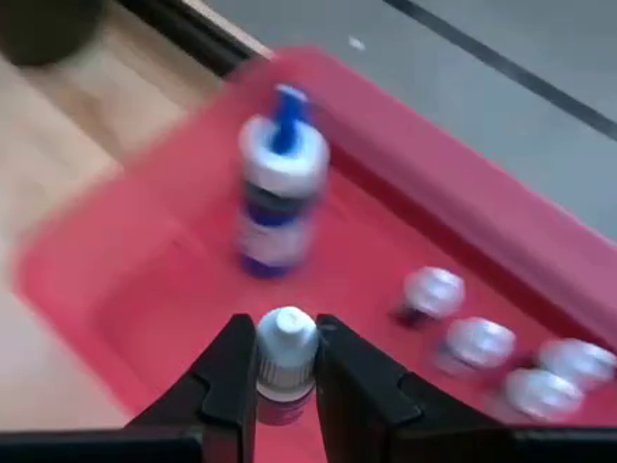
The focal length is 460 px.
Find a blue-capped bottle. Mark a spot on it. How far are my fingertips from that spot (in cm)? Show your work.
Where the fingertips would meet: at (288, 332), depth ≈ 10.9 cm
Blue-capped bottle: at (284, 145), depth ≈ 16.6 cm
Forward = object depth - fingertip depth = 16.6 - 10.9 = 5.7 cm
Right of the fingertips ≈ 0.4 cm
Down from the fingertips ≈ -5.8 cm
Distance = sqrt(forward^2 + right^2 + down^2) = sqrt(5.7^2 + 0.4^2 + (-5.8)^2) = 8.1 cm
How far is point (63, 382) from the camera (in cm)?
22.6
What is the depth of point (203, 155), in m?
0.24
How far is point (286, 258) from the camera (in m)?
0.23
